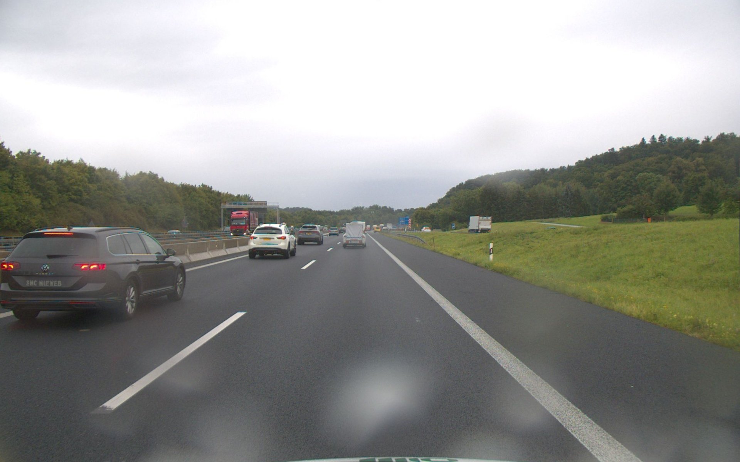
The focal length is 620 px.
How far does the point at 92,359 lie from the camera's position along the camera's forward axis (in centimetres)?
718

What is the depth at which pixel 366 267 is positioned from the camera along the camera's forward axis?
24.2m

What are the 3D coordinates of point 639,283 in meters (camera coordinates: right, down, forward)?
(7.62, 1.56, 17.97)

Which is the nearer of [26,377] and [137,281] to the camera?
[26,377]

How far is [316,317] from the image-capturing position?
1083cm

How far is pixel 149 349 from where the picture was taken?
7.71 m

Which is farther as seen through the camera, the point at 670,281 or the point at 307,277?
the point at 307,277

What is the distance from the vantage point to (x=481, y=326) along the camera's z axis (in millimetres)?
9839

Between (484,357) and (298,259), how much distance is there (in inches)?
885

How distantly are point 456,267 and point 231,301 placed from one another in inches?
517

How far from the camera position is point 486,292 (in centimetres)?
1524

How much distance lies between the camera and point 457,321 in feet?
34.3

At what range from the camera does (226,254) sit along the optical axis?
105 ft

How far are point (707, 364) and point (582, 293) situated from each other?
7.81 metres

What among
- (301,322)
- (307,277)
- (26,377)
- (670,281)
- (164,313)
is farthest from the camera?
(307,277)

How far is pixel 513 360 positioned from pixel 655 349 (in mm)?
2150

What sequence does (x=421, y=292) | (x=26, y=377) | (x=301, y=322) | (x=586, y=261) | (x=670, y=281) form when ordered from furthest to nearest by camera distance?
(x=586, y=261)
(x=670, y=281)
(x=421, y=292)
(x=301, y=322)
(x=26, y=377)

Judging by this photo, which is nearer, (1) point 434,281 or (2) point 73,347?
(2) point 73,347

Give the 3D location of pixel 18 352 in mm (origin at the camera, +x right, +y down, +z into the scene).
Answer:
(-4335, 1455, 7545)

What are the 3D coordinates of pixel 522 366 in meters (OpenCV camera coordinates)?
(1.65, 1.50, 7.04)

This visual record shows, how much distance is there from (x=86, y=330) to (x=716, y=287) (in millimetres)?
13855

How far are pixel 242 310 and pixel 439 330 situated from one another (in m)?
4.07

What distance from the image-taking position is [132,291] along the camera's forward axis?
1019cm
